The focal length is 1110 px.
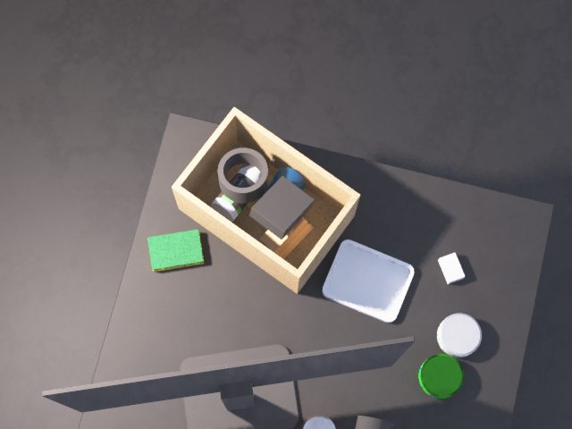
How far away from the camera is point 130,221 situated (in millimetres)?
3157

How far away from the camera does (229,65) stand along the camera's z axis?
3274 millimetres

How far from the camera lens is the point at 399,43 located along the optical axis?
10.816 feet

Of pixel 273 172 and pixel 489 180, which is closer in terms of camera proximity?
pixel 273 172

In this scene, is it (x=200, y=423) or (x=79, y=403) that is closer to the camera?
(x=79, y=403)

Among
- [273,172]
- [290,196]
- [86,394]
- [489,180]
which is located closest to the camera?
[86,394]

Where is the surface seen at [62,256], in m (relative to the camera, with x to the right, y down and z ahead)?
(-0.630, 0.117, 3.131)

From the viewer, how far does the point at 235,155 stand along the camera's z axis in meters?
2.17

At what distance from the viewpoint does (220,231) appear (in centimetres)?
218.8

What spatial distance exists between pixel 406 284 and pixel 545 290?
101.4 centimetres

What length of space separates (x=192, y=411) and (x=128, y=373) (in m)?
0.15

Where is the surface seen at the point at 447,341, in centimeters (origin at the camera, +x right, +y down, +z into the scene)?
(31.7, 25.1, 218.8)

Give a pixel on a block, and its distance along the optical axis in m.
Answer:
(451, 268), 2.235 m

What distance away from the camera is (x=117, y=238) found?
3145 millimetres

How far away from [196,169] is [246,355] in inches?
15.03

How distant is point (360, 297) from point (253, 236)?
0.821 ft

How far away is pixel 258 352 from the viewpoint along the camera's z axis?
7.230 feet

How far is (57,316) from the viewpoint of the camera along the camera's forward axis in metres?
3.09
